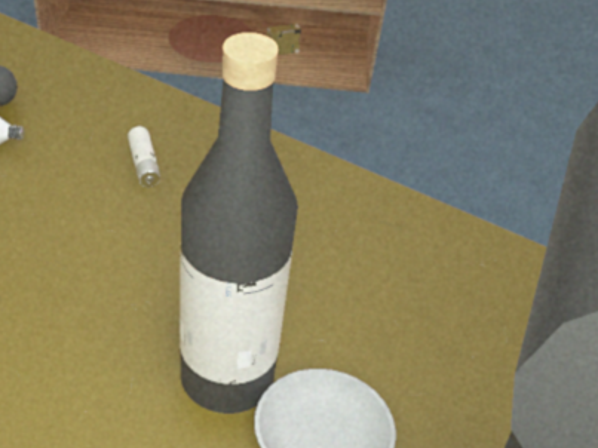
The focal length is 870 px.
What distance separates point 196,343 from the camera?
616 mm

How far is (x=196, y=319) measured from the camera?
59.8 cm

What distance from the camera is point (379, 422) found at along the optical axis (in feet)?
2.156

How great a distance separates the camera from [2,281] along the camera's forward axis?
28.97 inches

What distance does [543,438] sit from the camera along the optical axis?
24.2cm

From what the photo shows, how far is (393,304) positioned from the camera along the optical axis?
2.507 ft

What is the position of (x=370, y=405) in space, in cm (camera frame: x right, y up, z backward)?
(5.4, -14.0, -66.7)

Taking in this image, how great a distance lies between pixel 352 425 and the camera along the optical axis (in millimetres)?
664

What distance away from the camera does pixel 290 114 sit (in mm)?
2236

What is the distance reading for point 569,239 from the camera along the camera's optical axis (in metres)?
0.247
